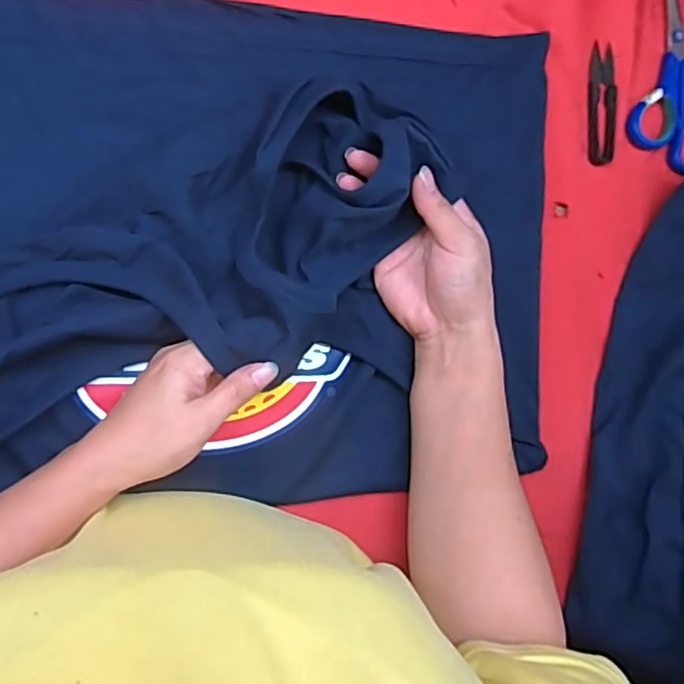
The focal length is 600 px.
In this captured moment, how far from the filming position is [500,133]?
46.5cm

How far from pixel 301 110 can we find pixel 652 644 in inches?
18.56

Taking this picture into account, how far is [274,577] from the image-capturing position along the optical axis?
0.284 metres

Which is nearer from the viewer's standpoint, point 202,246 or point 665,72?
point 202,246

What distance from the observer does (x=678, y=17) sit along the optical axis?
53.1 centimetres

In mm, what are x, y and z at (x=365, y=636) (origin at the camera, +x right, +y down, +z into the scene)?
(5, 118, 265)

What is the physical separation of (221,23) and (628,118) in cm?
33.4

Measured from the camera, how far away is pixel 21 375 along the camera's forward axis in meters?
0.368

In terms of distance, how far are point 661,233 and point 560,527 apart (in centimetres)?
24.0

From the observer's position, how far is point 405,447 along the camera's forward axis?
0.453 meters

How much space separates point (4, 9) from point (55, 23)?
0.035 meters

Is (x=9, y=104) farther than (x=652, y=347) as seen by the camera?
No

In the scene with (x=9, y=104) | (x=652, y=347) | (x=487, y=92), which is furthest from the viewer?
(x=652, y=347)

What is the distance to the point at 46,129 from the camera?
1.227 ft

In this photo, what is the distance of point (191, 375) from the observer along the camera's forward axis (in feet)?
1.157

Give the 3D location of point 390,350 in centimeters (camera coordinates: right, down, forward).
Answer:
(3.0, 0.3, 44.8)

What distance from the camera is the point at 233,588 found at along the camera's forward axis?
10.73 inches

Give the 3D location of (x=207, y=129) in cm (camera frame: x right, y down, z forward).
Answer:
(-9.6, -14.9, 39.8)

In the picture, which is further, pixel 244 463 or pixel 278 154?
pixel 244 463

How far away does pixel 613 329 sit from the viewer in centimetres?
52.2

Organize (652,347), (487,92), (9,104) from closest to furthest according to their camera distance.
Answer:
1. (9,104)
2. (487,92)
3. (652,347)

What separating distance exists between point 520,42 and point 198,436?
1.250ft

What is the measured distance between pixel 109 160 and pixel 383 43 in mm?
225
